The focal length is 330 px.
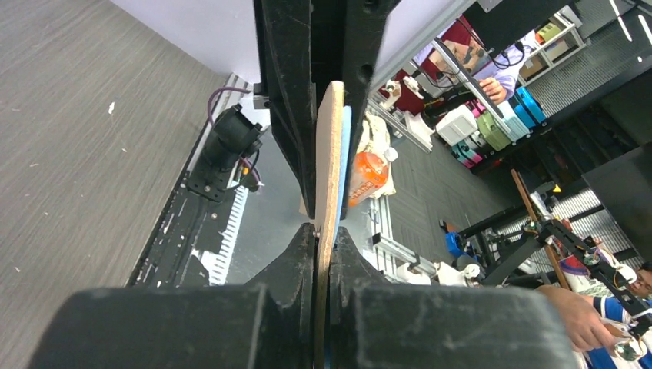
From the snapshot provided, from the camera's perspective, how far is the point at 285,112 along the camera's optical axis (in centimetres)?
18.9

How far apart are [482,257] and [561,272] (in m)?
1.449

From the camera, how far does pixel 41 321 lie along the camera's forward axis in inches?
14.89

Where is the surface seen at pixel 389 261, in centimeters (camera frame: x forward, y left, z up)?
(90.5, -17.4, -20.5)

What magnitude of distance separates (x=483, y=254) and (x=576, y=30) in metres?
3.118

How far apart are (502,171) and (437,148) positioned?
167.7 cm

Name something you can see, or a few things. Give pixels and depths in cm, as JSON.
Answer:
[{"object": "tan strip", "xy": [329, 161], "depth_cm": 10.9}]

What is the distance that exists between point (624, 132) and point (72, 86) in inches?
214.46

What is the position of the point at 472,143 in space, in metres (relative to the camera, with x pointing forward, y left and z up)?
(4.686, -2.077, 0.612)

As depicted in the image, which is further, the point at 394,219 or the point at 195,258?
the point at 394,219

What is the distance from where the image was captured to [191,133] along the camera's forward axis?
0.676 metres

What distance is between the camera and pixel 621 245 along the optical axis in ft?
10.133

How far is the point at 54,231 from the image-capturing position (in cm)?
43.1

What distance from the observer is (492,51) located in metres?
0.875

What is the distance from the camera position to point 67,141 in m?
0.501

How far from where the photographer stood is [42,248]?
0.414 m

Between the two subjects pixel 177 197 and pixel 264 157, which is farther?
pixel 264 157

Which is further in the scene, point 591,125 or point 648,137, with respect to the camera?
point 591,125
